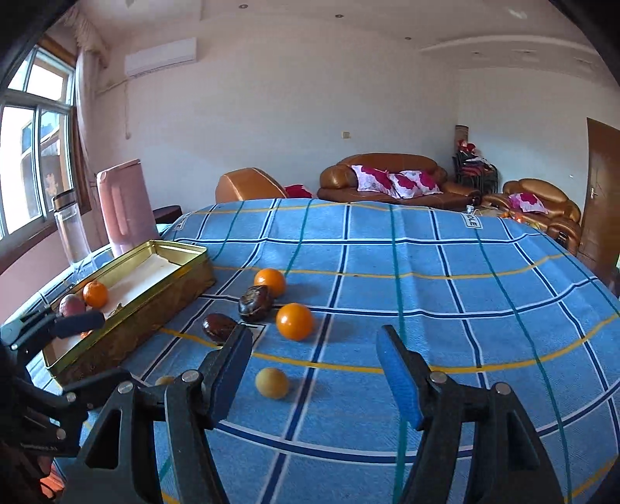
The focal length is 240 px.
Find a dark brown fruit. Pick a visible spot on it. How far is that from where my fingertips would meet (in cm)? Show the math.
Where the fingertips would meet: at (314, 332), depth ≈ 12.9 cm
Dark brown fruit: at (255, 303), depth ≈ 24.5 cm
Ahead = object depth − fingertip depth = 24.5 − 12.9 = 11.6 cm
Right of the fingertips ≈ -6.2 cm
Down from the fingertips ≈ 0.2 cm
Distance = √(ahead² + right² + down²) = √(11.6² + (-6.2)² + 0.2²) = 13.2 cm
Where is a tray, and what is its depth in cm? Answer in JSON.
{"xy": [145, 273], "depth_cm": 35.5}
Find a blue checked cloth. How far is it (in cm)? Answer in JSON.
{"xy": [494, 303], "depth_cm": 22.9}
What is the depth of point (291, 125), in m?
2.320
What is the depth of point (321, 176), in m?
2.694
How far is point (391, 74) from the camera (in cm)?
242.0
